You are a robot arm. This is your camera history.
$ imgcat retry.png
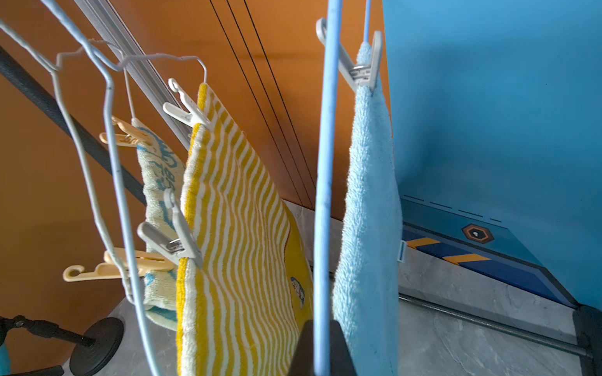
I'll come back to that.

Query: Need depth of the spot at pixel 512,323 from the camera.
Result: about 40.7 centimeters
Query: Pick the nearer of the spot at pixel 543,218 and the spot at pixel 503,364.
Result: the spot at pixel 543,218
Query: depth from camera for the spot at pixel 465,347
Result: about 41.0 centimeters
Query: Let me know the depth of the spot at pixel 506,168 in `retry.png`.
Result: about 31.0 centimeters
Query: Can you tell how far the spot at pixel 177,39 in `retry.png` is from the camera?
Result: about 53.0 centimeters
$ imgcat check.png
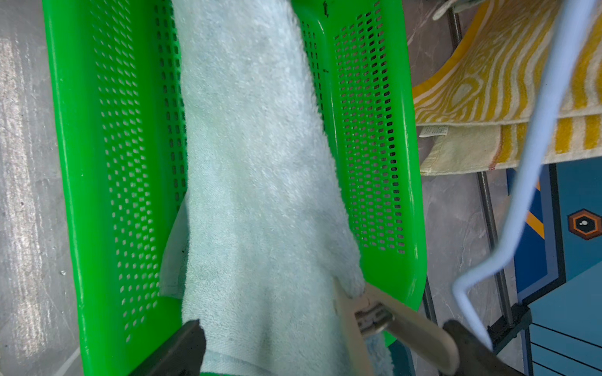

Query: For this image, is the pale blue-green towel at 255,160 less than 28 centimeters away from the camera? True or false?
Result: true
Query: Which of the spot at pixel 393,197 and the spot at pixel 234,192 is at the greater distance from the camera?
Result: the spot at pixel 393,197
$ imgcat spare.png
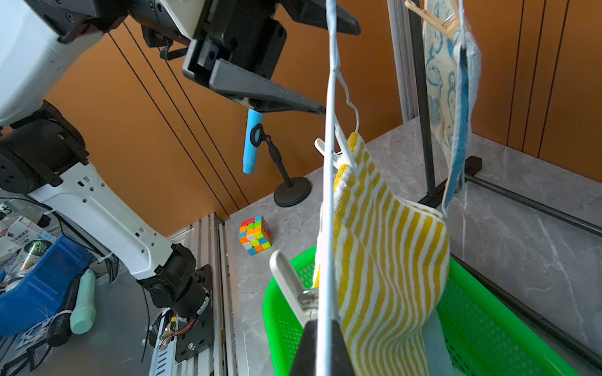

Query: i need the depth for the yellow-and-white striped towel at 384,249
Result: about 24.7 centimeters
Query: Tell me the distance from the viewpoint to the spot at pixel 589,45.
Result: about 37.7 centimeters
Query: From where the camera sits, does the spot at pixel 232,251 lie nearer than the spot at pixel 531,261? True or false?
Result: false
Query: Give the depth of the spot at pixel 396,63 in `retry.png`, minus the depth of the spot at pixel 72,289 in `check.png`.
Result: 7.4 centimeters
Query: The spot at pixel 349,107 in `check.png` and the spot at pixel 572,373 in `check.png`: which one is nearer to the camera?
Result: the spot at pixel 349,107 in `check.png`
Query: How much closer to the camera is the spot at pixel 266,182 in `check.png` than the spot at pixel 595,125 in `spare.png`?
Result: 27.8 centimeters
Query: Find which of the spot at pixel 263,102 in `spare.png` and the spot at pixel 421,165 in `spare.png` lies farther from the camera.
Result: the spot at pixel 421,165 in `spare.png`
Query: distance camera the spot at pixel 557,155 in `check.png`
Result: about 18.2 centimeters
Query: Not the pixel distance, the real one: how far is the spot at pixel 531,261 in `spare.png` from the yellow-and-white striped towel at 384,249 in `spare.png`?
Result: about 32.5 centimeters
